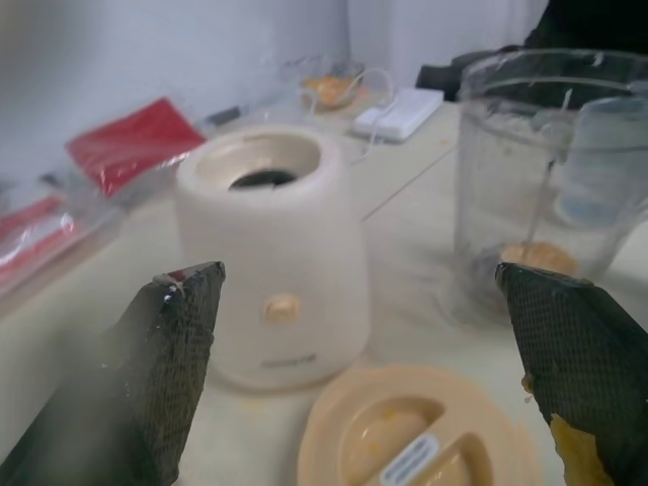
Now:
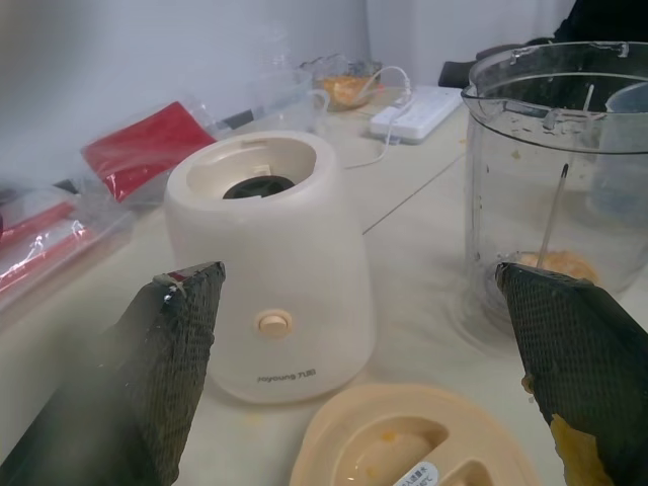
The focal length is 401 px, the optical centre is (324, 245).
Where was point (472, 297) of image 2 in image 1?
[458, 287]
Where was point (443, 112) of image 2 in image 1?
[425, 113]
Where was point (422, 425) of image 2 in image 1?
[420, 403]
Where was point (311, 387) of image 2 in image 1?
[312, 371]
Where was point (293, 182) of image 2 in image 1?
[296, 174]
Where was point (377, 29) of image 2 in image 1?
[357, 32]
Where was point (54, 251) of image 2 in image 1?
[42, 246]
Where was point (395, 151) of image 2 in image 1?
[378, 150]
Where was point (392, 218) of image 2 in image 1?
[379, 214]
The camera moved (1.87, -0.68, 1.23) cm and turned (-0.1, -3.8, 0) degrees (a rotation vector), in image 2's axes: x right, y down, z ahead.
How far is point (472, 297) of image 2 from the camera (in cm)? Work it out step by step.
Match in image 1: (458, 287)
Lens distortion: small
With the camera's turn undone = (458, 287) rotated by (0.1, 3.8, 0) degrees = (488, 287)
Disparity in x = 488 - 472 = 16 px
Pixels from centre = 488 - 324 = 164 px
Depth = (focal length * move right - pixels from centre * move ahead) / disparity = (401 * 1.87 - 164 * 1.23) / 16 = (749.87 - 201.72) / 16 = 548.15 / 16 = 34.3 cm
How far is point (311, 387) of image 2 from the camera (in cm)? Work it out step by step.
Match in image 1: (312, 371)
Lens distortion: small
With the camera's turn undone = (312, 371) rotated by (0.1, 3.8, 0) degrees = (339, 370)
Disparity in x = 339 - 311 = 28 px
Pixels from centre = 339 - 324 = 15 px
Depth = (focal length * move right - pixels from centre * move ahead) / disparity = (401 * 1.87 - 15 * 1.23) / 28 = (749.87 - 18.45) / 28 = 731.42 / 28 = 26.1 cm
